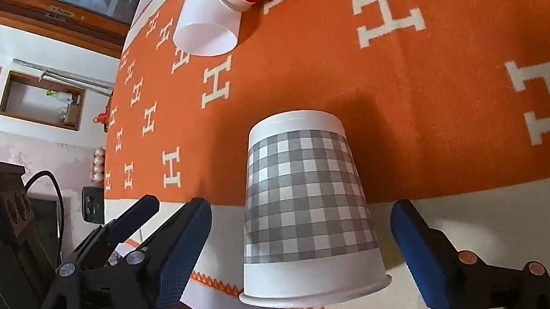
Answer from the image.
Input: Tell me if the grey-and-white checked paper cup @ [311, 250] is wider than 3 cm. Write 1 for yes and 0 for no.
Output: 1
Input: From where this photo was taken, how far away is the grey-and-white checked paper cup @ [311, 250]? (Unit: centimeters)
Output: 9.4
